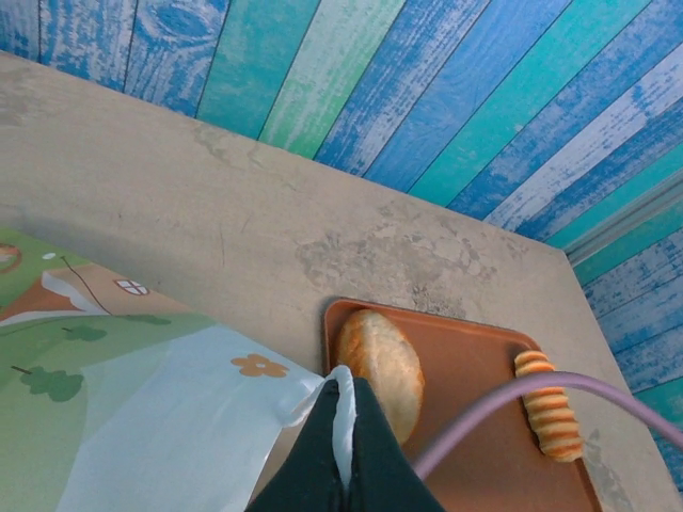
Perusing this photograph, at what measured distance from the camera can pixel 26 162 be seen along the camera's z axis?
1.377 ft

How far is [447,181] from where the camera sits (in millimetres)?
751

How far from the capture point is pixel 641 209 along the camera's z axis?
82.7 cm

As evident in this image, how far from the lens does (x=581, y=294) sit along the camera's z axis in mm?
841

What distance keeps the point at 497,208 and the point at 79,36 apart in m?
0.724

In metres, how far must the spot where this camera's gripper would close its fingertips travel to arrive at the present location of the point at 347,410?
0.020

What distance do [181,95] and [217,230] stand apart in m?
0.222

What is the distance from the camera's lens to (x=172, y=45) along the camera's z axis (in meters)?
0.517

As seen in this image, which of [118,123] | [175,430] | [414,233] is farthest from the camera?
[414,233]

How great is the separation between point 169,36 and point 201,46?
3.8 cm

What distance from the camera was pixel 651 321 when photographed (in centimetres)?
78.2

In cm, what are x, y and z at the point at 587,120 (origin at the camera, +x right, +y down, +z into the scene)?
(39.7, -22.2, 67.0)

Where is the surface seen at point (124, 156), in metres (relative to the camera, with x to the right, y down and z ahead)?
(-0.256, -0.117, 0.483)

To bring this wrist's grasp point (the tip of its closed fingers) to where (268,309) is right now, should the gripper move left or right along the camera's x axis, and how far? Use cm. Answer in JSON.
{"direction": "left", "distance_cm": 8.4}

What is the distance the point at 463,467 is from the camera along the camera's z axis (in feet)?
1.533

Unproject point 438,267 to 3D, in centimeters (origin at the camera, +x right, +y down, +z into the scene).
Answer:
(14.9, 1.7, 65.9)

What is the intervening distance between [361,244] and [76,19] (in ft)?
1.455

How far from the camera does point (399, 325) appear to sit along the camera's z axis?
0.543 m

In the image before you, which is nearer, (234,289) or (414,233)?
(234,289)

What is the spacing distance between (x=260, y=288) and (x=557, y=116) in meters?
0.542

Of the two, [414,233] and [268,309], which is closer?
[268,309]

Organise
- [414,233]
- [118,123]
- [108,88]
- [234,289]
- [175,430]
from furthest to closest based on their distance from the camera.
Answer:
1. [414,233]
2. [108,88]
3. [118,123]
4. [234,289]
5. [175,430]

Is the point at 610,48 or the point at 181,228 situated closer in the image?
the point at 181,228

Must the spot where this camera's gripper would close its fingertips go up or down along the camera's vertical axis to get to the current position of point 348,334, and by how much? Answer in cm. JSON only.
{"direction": "down", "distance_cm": 5.1}

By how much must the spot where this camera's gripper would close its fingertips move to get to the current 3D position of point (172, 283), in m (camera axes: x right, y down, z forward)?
(-0.176, -0.006, 0.330)

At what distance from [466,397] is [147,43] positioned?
599 mm

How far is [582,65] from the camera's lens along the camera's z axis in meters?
0.594
